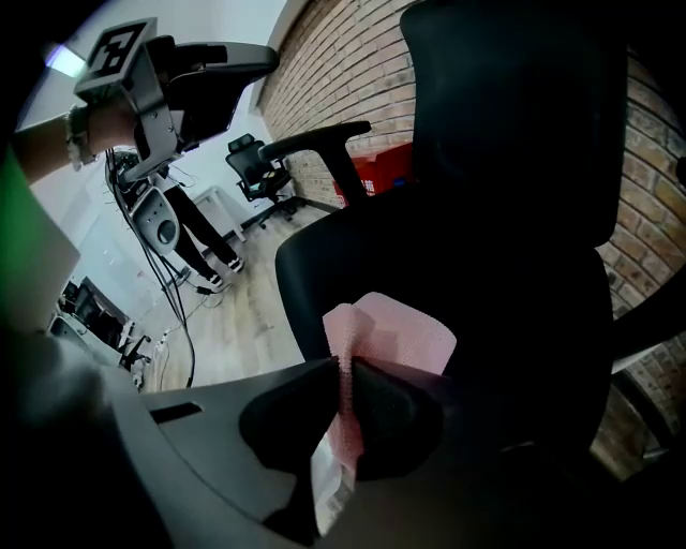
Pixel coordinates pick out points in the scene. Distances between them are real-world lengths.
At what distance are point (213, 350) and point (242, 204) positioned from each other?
2.097 metres

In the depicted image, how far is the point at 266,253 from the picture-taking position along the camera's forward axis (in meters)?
1.415

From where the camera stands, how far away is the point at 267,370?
623 millimetres

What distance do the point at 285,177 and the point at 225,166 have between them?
3.106ft

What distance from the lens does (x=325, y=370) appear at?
88mm

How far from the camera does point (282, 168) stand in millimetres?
1709

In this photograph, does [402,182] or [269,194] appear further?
[269,194]

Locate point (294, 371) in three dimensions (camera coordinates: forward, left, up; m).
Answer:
(0.077, 0.027, -0.050)

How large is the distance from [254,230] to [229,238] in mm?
531

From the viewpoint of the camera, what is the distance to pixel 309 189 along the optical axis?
1.727 metres

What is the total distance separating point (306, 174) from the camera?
1541mm

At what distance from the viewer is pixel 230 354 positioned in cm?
73.0

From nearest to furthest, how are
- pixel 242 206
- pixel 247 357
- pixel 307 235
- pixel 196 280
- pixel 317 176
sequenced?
1. pixel 307 235
2. pixel 247 357
3. pixel 317 176
4. pixel 196 280
5. pixel 242 206

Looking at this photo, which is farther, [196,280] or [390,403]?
[196,280]

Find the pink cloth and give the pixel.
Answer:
(403, 335)

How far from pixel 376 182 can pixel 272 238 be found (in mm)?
1388

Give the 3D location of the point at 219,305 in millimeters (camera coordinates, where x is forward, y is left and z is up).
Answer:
(1081, 986, -219)

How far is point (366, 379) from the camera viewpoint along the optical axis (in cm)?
8.8
